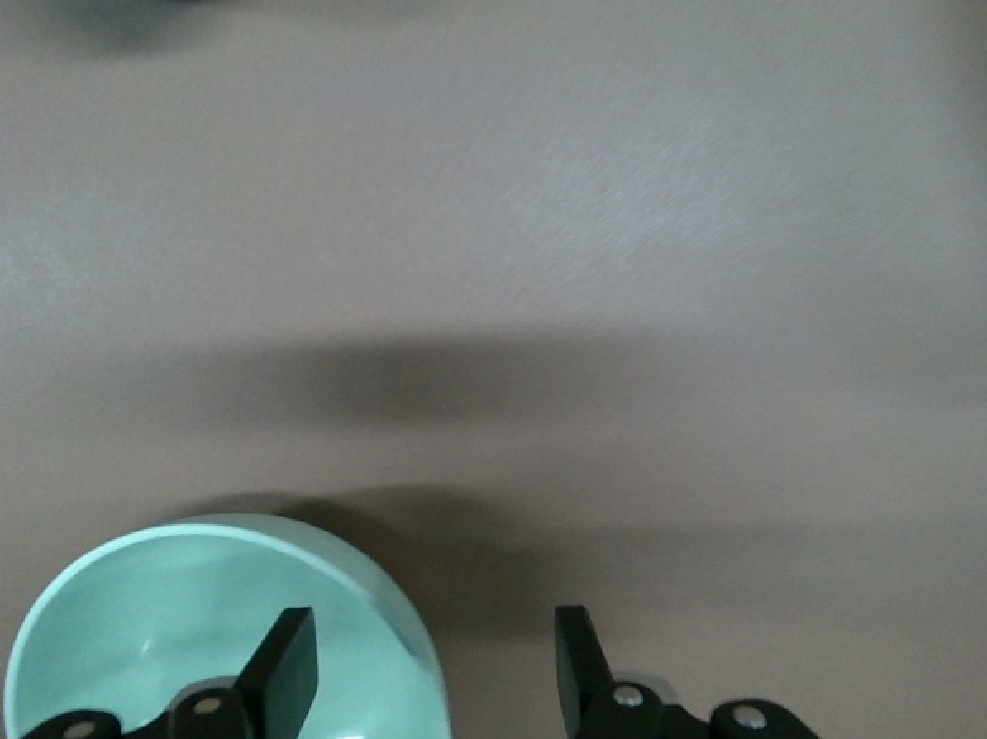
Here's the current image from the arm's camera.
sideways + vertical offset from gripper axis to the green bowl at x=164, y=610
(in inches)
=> 3.9 in to the left, 0.8 in down
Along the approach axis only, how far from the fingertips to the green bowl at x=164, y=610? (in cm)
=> 5.8 cm
